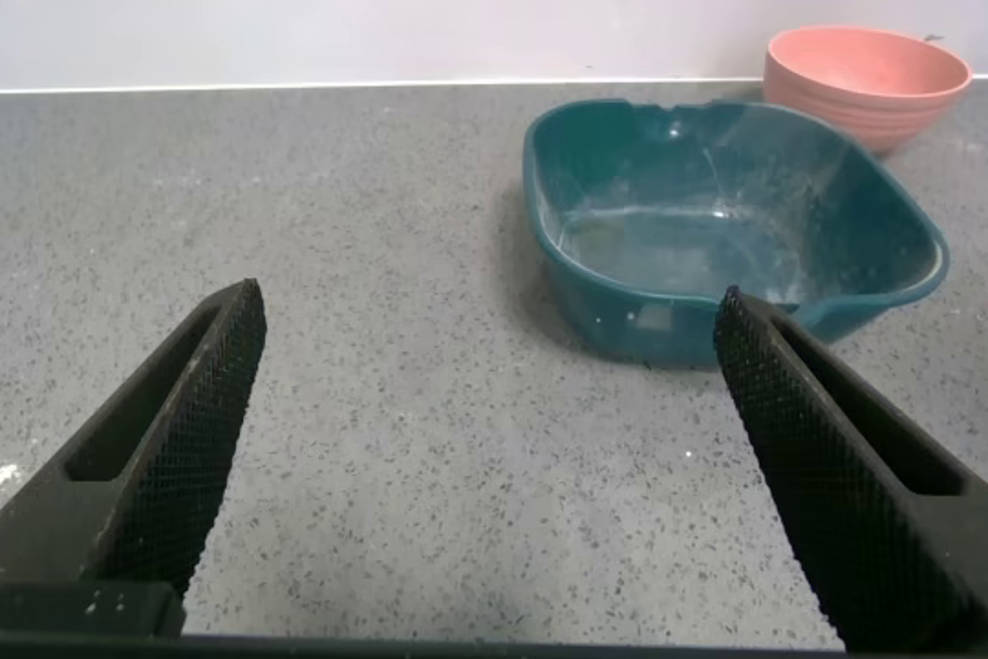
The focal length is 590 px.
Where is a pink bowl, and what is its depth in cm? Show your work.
Location: (917, 79)
Endpoints: (775, 36), (938, 114)
Size in the image = √((938 − 775)² + (114 − 36)²) = 181 px
True size ≈ 14.3 cm
Distance from the camera = focal length × true size / size in the image = 590 × 14.3 / 181 = 46.6 cm
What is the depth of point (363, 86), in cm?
61.0
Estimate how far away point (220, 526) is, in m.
0.28
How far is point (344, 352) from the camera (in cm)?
35.5
